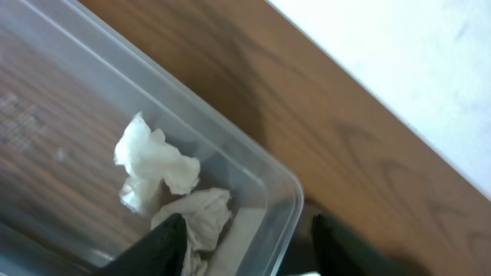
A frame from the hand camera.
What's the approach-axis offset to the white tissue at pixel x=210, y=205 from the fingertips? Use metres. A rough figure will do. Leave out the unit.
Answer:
0.09
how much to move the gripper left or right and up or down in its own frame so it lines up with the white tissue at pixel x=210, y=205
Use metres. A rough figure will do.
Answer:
left: 0.03; down: 0.07
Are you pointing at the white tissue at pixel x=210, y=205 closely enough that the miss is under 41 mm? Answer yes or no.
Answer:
no
